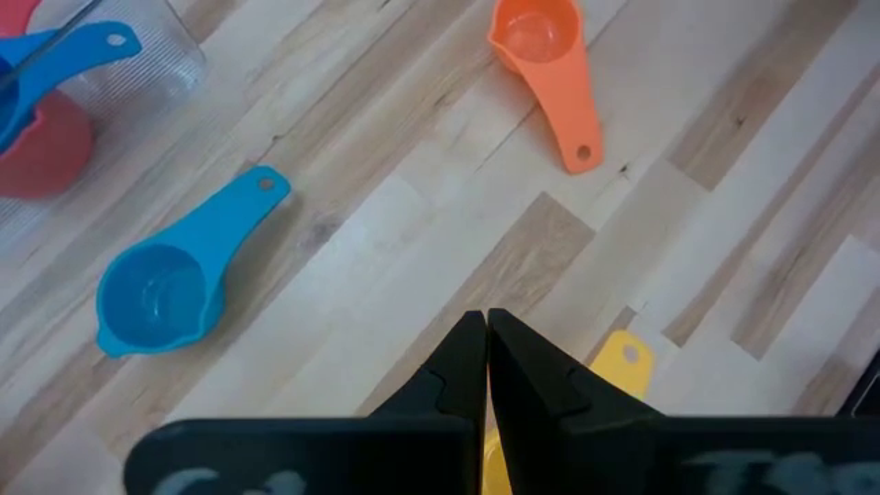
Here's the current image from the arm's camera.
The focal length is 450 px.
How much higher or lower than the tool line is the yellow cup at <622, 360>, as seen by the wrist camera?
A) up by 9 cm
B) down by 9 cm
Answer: B
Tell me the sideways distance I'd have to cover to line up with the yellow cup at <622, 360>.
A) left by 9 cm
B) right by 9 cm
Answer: B
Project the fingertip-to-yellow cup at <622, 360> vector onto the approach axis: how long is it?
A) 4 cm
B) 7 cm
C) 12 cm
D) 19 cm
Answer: C
